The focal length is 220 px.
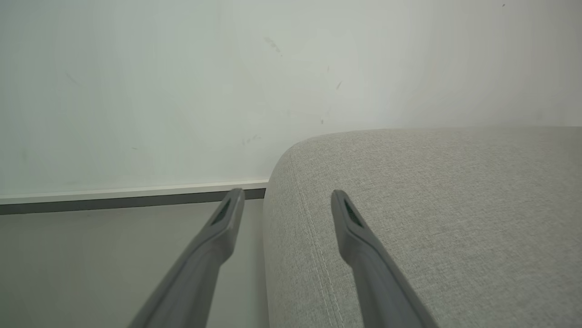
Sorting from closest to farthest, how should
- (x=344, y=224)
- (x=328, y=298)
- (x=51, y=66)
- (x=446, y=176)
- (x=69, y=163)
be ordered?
(x=344, y=224) < (x=328, y=298) < (x=446, y=176) < (x=51, y=66) < (x=69, y=163)

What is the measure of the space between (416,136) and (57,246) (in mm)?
824

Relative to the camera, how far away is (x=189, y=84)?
1.583 feet

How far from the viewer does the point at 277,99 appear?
53.2 cm

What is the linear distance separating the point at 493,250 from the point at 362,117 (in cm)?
49.2

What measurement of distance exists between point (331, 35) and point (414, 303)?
53.7 cm

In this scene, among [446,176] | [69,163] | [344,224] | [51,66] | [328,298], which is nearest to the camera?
[344,224]

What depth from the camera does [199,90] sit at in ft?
1.623

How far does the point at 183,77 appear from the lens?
472mm

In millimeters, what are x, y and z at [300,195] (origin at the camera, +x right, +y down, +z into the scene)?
(12, 15, 257)

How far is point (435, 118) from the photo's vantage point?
0.625 m

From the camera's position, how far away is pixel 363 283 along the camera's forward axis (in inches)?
2.85

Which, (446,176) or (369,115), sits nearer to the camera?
(446,176)

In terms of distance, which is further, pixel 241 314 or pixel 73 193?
pixel 73 193

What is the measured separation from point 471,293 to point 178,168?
0.641 metres

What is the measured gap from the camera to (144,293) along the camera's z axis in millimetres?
462

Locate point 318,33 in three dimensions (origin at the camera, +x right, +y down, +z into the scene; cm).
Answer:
(6.1, -31.3, 46.0)

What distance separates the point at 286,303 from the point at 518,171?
0.917 feet

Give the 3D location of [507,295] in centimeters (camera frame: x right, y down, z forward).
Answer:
(14.1, 7.3, 13.6)

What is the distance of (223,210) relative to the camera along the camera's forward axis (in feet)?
0.309

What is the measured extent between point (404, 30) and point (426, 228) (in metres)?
0.494

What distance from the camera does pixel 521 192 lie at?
20.3cm
